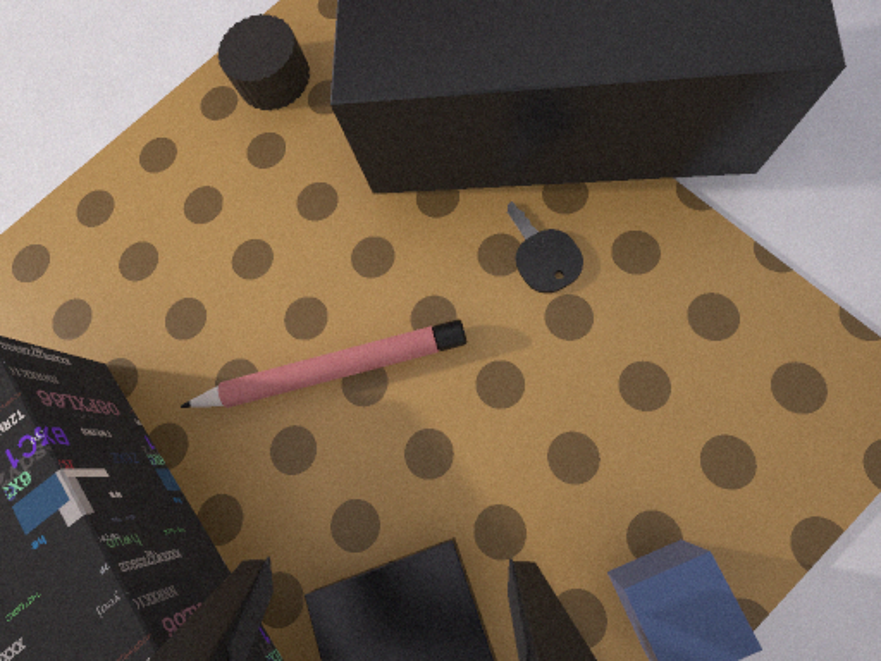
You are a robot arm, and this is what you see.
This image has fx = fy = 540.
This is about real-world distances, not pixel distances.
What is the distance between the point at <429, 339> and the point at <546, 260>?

Around 6.2 cm

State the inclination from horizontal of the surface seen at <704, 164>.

Around 90°

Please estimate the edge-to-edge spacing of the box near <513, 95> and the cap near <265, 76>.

Around 3.6 cm

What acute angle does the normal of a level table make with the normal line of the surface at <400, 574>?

Around 0°

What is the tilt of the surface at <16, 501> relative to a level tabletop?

Around 0°

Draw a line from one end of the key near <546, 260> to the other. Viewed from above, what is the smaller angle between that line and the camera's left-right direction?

Around 61°

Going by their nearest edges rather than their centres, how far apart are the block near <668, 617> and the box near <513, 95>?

Around 15.0 cm

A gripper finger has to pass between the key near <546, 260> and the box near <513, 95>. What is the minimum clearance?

Around 0.8 cm

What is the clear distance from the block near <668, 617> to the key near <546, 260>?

Around 10.7 cm

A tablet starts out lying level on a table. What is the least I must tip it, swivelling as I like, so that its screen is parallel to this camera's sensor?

Around 16°

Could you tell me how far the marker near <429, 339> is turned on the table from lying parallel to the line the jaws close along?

Around 14°

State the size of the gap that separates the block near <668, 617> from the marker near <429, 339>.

Around 10.1 cm

